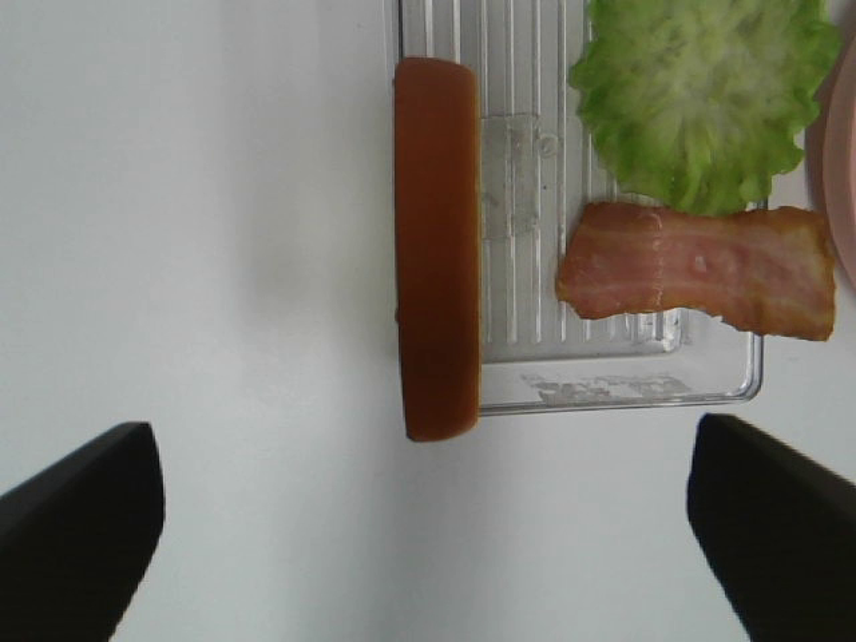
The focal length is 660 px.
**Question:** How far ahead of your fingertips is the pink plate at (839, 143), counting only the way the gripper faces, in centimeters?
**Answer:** around 17.4 centimeters

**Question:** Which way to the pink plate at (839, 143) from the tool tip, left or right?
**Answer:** right

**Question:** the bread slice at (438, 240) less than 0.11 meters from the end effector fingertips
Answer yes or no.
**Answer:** yes

